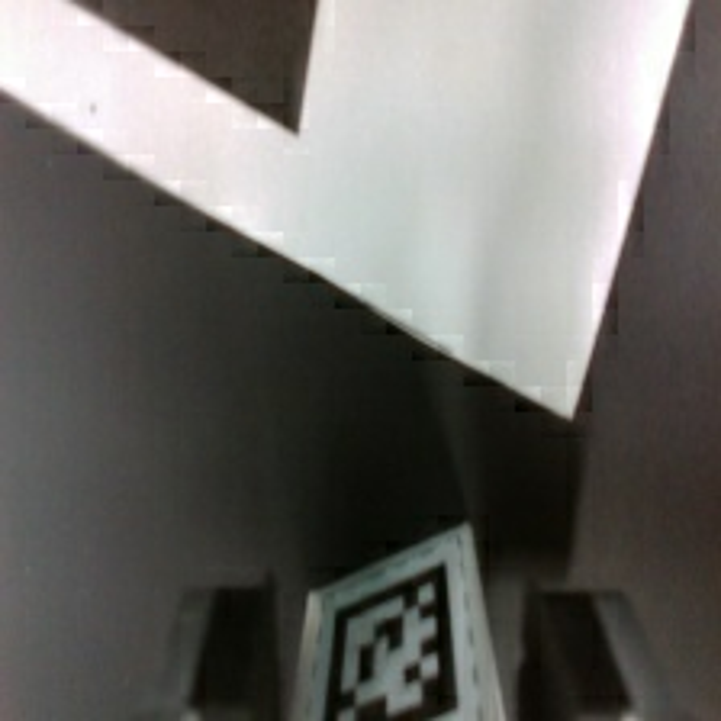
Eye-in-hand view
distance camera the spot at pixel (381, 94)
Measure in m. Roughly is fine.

approximately 0.08 m

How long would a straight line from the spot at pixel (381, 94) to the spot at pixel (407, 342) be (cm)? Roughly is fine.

approximately 2 cm

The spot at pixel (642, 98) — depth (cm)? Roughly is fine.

approximately 7 cm

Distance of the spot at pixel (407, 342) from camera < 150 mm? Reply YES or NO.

YES

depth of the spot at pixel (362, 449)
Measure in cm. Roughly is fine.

approximately 9 cm

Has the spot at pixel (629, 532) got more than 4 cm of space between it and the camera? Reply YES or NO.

YES

